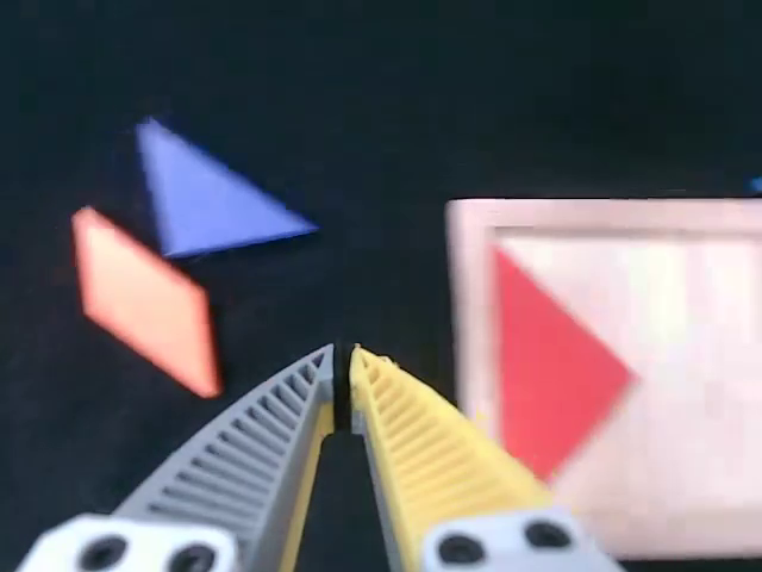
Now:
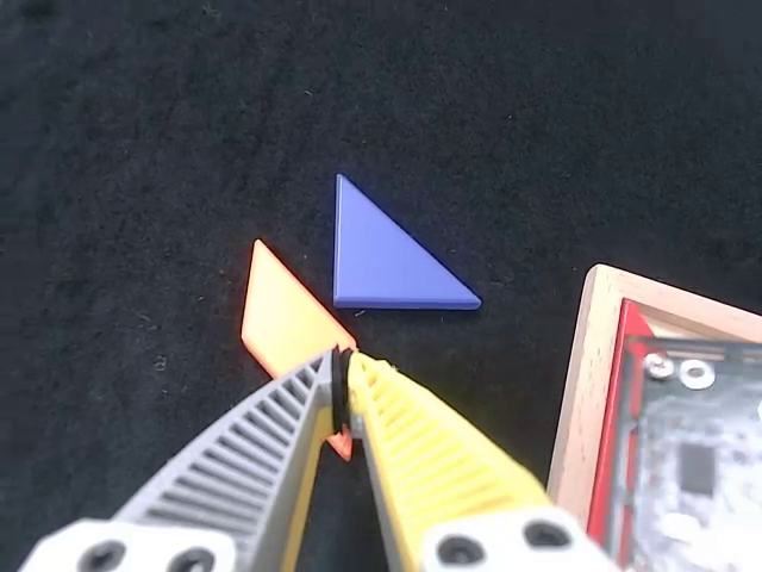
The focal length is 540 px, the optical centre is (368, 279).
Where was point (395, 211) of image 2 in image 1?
[223, 150]
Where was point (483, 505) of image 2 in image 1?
on the gripper
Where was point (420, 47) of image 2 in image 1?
out of view
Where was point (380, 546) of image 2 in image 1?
hidden
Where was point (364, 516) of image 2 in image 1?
hidden
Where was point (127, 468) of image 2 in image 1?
[30, 450]
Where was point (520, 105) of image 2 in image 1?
out of view
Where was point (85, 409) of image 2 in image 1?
out of view
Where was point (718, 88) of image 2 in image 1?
out of view
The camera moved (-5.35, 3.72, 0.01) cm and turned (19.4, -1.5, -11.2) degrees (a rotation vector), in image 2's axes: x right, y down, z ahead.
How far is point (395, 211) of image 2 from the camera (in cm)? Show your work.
Same point in image 1: (223, 150)
Lens distortion: small
With the camera's turn undone = (223, 150) rotated by (-19.4, 1.5, 11.2) degrees = (251, 311)
Shift in x = 251 − 395 = -144 px
Pixels from centre = 251 − 368 = -117 px
Depth = (focal length × move right − pixels from centre × move ahead) ÷ shift = (540 × (-5.35) − (-117) × 0.01) ÷ (-144) = (-2889 − (-1.17)) ÷ (-144) = -2887.83 ÷ (-144) = 20.1 cm
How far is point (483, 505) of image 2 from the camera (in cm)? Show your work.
Same point in image 1: it moves with the camera, so can't triangulate
Estimated depth ≈ 8.6 cm
